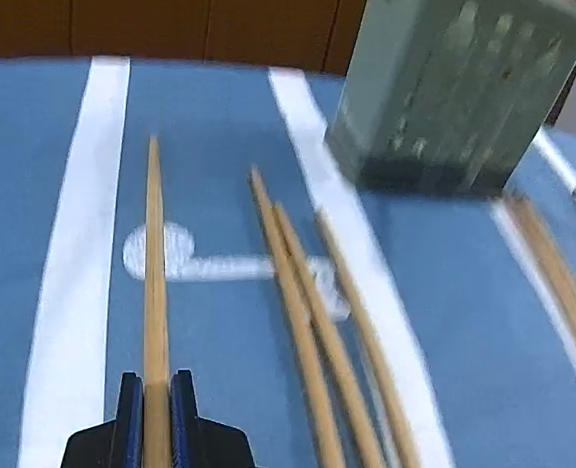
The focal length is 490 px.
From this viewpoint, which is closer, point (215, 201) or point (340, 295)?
point (340, 295)

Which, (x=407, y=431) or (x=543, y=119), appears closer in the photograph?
(x=407, y=431)

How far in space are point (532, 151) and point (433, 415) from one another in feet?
1.019

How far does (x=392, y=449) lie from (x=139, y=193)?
0.546 feet

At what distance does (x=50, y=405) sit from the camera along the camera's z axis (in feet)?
0.486

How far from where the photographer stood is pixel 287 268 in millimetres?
221

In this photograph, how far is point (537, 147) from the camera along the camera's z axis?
1.378 ft

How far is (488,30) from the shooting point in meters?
0.225

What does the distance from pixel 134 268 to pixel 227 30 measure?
1.270 meters

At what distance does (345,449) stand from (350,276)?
0.277 ft

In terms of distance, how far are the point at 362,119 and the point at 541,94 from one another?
0.387ft

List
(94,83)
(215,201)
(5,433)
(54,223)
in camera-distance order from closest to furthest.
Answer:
(5,433) → (54,223) → (215,201) → (94,83)

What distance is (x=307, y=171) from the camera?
286mm

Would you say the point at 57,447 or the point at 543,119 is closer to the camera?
the point at 57,447

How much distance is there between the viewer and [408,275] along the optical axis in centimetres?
24.5

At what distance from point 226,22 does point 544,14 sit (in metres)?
1.217

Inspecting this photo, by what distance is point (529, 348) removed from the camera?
232mm

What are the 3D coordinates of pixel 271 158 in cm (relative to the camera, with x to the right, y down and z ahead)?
(-0.9, -4.4, 28.7)

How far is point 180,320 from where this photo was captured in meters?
0.191

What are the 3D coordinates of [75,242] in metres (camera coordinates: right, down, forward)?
(-0.093, 0.003, 0.205)

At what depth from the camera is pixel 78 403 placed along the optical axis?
15.2cm

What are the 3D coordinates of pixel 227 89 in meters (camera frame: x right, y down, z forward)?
(-0.039, -0.101, 0.336)

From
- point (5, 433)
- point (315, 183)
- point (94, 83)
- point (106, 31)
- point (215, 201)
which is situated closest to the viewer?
point (5, 433)
